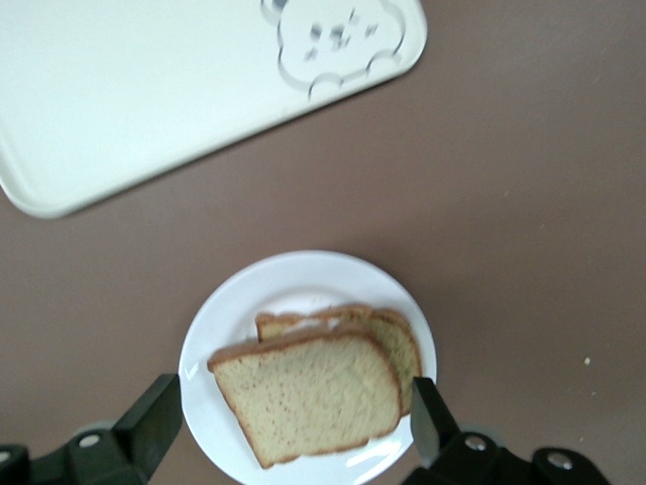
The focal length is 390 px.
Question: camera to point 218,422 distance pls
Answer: 13.4 inches

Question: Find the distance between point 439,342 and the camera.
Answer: 15.0 inches

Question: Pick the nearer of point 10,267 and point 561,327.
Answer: point 10,267

